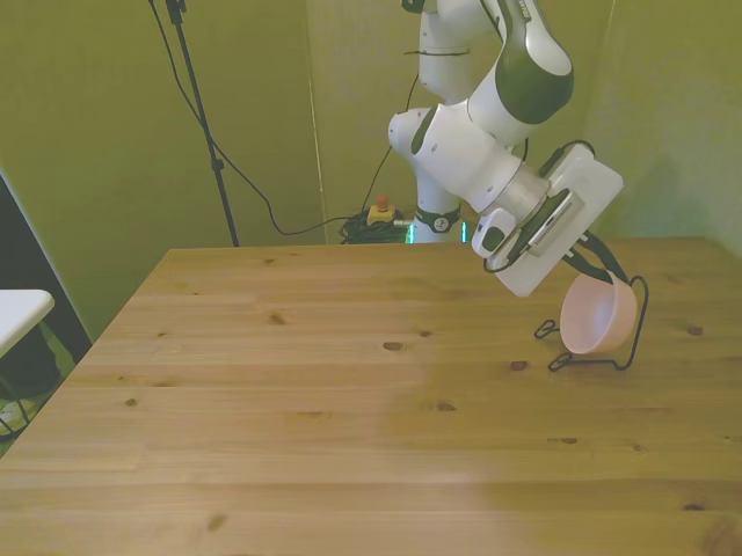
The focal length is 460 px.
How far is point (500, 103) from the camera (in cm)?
55.8
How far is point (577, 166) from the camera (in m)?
0.574
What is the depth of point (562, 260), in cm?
61.2
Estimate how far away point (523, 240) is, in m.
0.606
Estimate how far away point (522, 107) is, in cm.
54.1
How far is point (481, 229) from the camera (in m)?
0.615
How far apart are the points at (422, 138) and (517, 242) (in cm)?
18.3
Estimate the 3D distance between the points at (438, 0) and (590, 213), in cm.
40.7
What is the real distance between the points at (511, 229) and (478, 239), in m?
0.050
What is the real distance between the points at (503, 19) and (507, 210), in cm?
23.9
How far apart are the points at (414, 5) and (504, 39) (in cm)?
35.0
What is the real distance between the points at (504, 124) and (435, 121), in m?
0.089
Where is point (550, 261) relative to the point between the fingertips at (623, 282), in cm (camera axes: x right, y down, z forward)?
-10.5, -2.8, -1.6
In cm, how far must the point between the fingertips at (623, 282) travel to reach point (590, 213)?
11.3
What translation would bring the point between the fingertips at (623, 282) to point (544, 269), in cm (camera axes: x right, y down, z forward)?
-11.2, -1.7, -1.2
